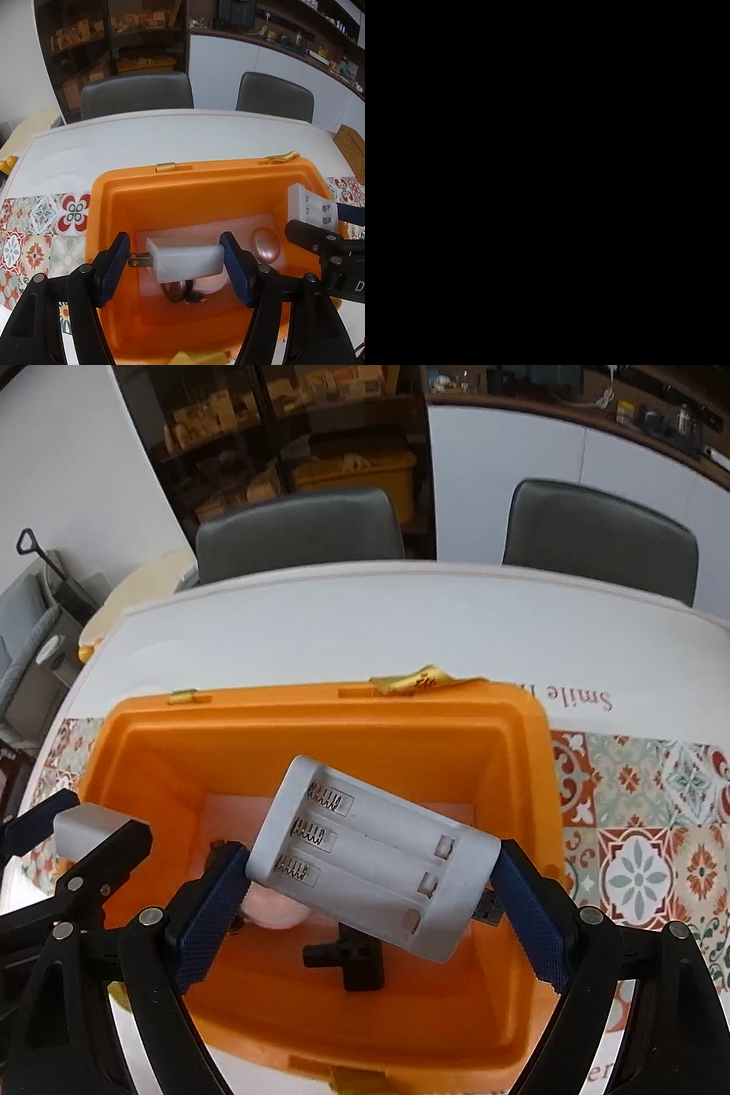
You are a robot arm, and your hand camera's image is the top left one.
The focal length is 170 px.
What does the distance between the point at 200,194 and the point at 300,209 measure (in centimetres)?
11.7

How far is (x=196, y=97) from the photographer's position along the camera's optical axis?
36.26 inches

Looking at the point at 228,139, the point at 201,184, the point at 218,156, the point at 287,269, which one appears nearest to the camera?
the point at 201,184

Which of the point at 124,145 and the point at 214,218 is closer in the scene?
the point at 214,218

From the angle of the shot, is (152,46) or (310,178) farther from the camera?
(152,46)

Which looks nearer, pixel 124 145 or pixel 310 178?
pixel 310 178

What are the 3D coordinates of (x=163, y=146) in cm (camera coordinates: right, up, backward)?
(-4.7, 8.9, -41.9)

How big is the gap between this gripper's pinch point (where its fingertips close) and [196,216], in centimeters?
12.9

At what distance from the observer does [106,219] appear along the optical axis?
0.509 ft

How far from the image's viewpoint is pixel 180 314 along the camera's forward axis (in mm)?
199

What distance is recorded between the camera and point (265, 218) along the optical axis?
29.5 cm

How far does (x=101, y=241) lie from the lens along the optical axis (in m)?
0.14

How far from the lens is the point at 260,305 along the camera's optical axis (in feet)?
0.16

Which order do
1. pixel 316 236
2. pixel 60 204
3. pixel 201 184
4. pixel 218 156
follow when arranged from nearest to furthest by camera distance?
pixel 316 236
pixel 201 184
pixel 60 204
pixel 218 156

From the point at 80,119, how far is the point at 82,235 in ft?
3.66

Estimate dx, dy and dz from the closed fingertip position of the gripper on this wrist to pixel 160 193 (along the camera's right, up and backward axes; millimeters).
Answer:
(-19, 29, -63)

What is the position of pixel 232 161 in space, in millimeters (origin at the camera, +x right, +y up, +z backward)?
(57, 24, -192)

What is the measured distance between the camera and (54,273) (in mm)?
220

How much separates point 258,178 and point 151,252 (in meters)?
0.16

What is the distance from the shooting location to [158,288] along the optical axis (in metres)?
0.22

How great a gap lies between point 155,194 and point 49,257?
261 mm

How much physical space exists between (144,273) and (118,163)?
0.825 ft

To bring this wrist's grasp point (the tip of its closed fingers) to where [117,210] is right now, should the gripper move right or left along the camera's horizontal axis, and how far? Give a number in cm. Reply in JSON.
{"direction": "left", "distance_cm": 6.7}

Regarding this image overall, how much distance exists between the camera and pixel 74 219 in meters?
0.29

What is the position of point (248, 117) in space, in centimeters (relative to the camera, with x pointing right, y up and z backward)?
(22.7, 22.3, -53.1)

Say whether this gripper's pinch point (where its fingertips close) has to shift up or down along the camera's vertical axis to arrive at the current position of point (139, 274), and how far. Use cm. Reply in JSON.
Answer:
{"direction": "down", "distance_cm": 10.0}

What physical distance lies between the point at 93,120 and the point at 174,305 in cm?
55.6
